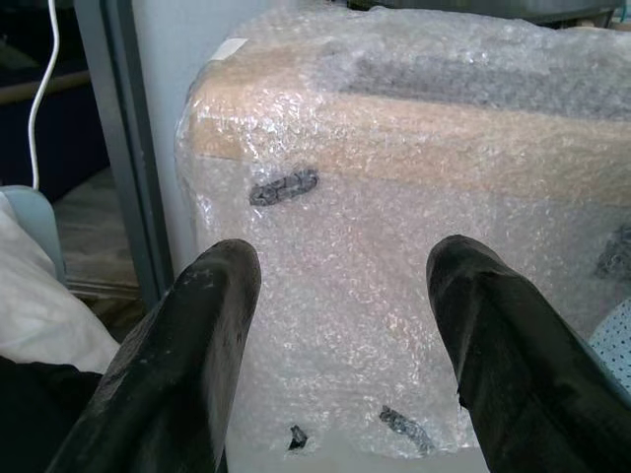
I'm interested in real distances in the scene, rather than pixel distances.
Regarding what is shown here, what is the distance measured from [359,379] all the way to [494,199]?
0.607 feet

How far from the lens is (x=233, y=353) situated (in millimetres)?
78

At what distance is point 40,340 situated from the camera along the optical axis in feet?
1.033

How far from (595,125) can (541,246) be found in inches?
3.32

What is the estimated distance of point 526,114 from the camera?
257 millimetres

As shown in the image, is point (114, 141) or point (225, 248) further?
point (114, 141)

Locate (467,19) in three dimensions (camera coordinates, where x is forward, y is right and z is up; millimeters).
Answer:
(314, 115, 171)

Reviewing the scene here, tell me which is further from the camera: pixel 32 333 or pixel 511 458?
pixel 32 333

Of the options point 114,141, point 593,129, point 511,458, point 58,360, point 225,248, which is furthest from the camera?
point 114,141

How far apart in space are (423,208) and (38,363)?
11.80 inches

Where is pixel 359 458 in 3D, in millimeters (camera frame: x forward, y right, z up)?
(433, 40, -241)

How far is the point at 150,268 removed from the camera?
96.6 cm

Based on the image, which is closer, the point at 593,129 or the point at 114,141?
the point at 593,129

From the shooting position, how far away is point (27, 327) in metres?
0.315

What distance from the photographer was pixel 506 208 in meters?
0.270

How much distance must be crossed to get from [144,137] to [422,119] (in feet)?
2.372

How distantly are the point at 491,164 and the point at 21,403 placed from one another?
33.8cm

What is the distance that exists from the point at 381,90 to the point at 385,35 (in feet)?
0.189

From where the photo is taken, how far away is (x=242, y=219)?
31.0 cm

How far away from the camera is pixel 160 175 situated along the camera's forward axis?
0.899m

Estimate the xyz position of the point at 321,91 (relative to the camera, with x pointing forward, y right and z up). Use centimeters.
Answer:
(26.8, 0.0, 9.8)

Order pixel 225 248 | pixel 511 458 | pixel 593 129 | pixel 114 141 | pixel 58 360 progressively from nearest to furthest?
pixel 511 458
pixel 225 248
pixel 593 129
pixel 58 360
pixel 114 141

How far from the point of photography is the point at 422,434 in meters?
0.346
